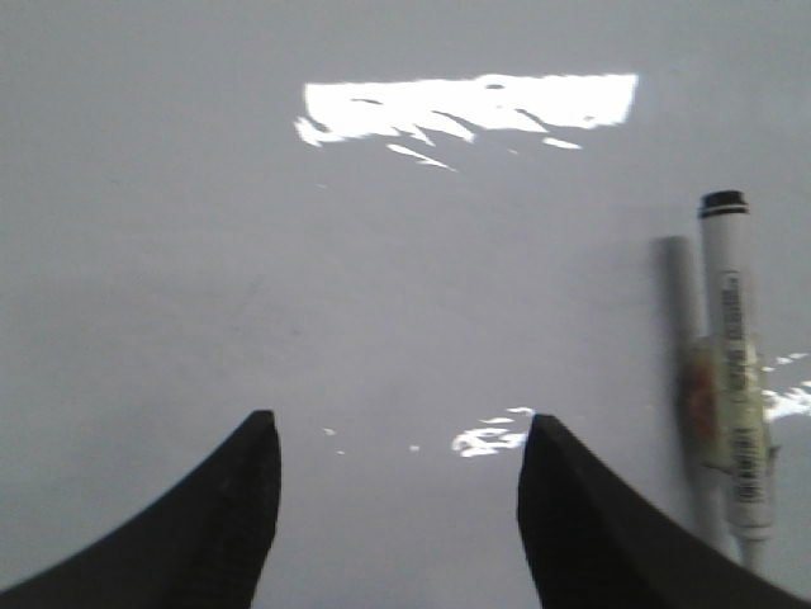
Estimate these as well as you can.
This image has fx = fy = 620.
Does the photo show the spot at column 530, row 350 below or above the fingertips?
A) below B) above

B

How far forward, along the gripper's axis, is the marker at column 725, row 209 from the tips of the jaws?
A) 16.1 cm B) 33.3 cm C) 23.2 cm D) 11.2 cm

D

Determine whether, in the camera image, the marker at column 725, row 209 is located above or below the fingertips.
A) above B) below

A

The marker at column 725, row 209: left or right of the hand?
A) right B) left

A

